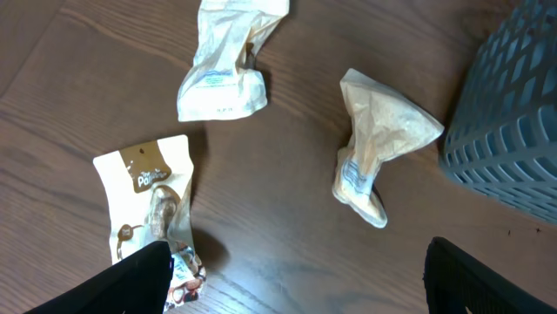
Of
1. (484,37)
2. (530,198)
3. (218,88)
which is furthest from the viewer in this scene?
(484,37)

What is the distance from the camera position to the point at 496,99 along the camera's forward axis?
0.894 ft

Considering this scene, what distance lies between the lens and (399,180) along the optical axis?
0.397m

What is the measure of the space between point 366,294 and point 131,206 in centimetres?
34.2

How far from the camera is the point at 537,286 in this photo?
0.366m

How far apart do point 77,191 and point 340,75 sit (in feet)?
1.399

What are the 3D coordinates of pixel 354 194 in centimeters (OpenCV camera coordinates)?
(8.9, 4.5, 34.1)

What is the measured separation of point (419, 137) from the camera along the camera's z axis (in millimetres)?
371

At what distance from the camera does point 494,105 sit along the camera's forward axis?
27.2cm

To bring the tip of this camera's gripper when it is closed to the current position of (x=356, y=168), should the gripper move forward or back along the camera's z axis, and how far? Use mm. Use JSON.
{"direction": "forward", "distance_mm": 243}

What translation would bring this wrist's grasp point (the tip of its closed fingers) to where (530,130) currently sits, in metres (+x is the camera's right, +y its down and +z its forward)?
(0.187, -0.054, 0.113)

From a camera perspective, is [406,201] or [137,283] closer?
[137,283]

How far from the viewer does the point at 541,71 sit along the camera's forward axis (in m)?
0.216

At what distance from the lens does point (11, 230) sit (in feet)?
1.318

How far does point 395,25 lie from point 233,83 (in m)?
0.276

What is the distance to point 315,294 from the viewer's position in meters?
0.373

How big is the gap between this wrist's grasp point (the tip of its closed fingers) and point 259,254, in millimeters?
307

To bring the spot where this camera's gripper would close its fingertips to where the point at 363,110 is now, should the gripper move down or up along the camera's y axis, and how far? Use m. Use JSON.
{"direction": "up", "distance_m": 0.094}

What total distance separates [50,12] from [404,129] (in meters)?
0.591

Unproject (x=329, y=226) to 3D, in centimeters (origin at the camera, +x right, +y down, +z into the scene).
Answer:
(6.7, 9.4, 38.9)

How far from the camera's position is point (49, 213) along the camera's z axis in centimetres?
40.5

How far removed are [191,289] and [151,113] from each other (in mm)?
257

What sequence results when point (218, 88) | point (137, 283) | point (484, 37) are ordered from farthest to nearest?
point (484, 37) > point (218, 88) > point (137, 283)

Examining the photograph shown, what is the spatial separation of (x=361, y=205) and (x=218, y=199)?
0.194 metres

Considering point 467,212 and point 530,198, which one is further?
point 467,212

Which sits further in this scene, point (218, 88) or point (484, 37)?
point (484, 37)

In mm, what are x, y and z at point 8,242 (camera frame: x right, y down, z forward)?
(-388, 120, 399)
